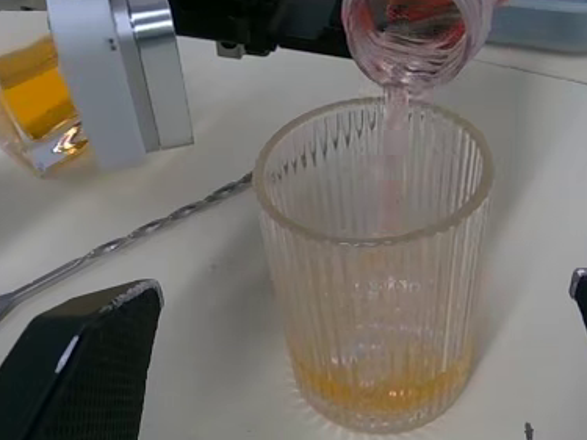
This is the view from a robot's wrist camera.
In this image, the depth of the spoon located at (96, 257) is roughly 29.3 centimetres.
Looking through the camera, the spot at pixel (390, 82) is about 19.0 centimetres away.
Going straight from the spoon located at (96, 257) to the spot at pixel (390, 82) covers 17.1 centimetres.
